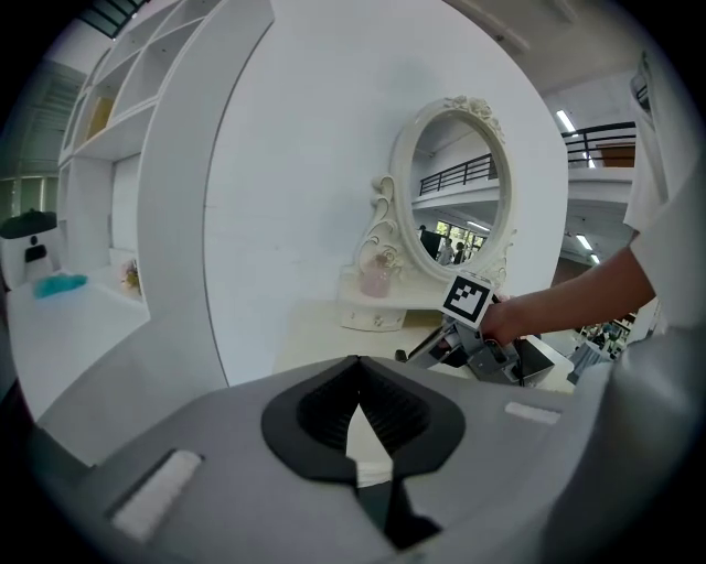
Pixel (320, 306) or pixel (456, 386): which one is nearer the camera?
Answer: pixel (456, 386)
whether pixel (360, 348) is farther from the viewer than pixel (260, 339)
(yes/no)
Answer: no
What distance separates pixel (285, 150) from the camera?
Answer: 40.2 cm
Of the two, pixel (378, 354) and pixel (410, 250), which is closest to the camera?
Answer: pixel (378, 354)
